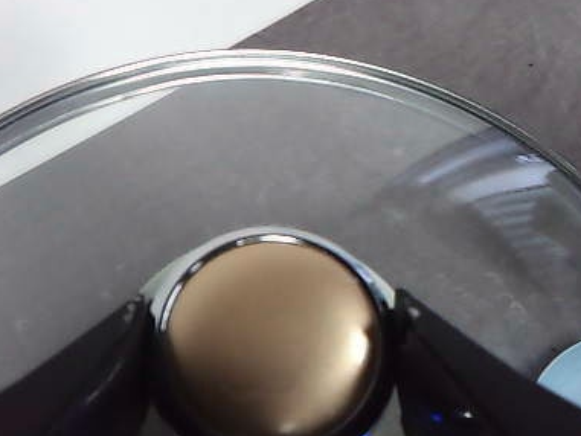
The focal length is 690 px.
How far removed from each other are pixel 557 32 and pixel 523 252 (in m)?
0.334

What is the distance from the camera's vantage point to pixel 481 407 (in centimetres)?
9.0

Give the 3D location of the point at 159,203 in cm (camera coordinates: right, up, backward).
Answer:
(-13.9, 1.5, -73.2)

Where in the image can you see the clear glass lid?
(48,205)

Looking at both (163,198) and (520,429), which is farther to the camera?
(163,198)

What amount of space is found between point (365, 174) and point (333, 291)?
23.87 inches

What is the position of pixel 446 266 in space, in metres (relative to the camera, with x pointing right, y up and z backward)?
(0.141, -0.043, -0.637)

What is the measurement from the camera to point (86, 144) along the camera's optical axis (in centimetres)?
81.3

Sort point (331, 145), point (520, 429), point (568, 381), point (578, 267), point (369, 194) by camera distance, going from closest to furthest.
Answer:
point (520, 429), point (568, 381), point (578, 267), point (369, 194), point (331, 145)

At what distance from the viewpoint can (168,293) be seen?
113 mm

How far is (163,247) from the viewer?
69.4cm

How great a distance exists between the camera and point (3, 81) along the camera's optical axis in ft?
2.364

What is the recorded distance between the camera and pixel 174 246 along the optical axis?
693 millimetres

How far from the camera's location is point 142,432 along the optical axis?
11.9 cm

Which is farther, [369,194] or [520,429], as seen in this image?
[369,194]

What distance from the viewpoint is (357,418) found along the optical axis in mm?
106

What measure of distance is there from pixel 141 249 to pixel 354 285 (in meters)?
0.606

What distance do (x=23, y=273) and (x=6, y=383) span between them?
0.121 metres
